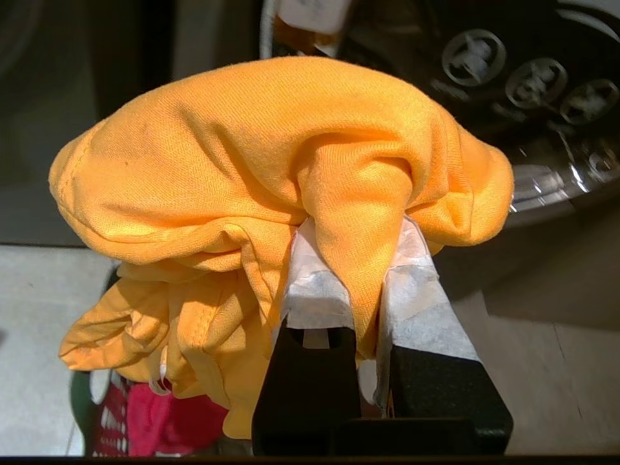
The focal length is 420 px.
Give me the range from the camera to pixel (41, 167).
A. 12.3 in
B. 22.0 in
B

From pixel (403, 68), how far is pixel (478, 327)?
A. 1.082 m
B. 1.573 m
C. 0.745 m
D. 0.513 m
C

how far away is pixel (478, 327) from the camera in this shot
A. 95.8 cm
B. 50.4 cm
A

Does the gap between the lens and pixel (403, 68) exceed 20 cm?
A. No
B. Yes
B

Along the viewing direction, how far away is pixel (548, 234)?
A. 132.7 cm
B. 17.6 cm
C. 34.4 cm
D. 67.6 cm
D

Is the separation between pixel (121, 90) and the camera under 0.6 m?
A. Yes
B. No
A

